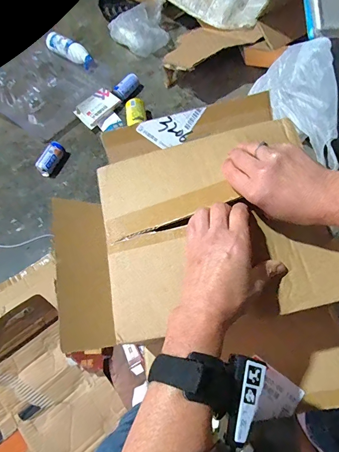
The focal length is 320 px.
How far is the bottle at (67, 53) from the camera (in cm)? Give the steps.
Endpoints: (45, 38), (94, 63)
Actual size ≈ 21.7 cm
Size in the image = sqrt((94 - 45)^2 + (63 - 38)^2) = 55 px
Distance from the camera = focal length * actual size / size in the image = 320 * 21.7 / 55 = 126.3 cm
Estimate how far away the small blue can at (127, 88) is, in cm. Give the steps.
Endpoints: (116, 96), (137, 76)
Actual size ≈ 10.4 cm
Size in the image = sqrt((137 - 116)^2 + (96 - 76)^2) = 29 px
Distance from the camera = focal length * actual size / size in the image = 320 * 10.4 / 29 = 114.8 cm
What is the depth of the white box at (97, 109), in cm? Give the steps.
Endpoints: (81, 121), (112, 92)
Actual size ≈ 14.5 cm
Size in the image = sqrt((112 - 81)^2 + (121 - 92)^2) = 42 px
Distance from the camera = focal length * actual size / size in the image = 320 * 14.5 / 42 = 110.5 cm
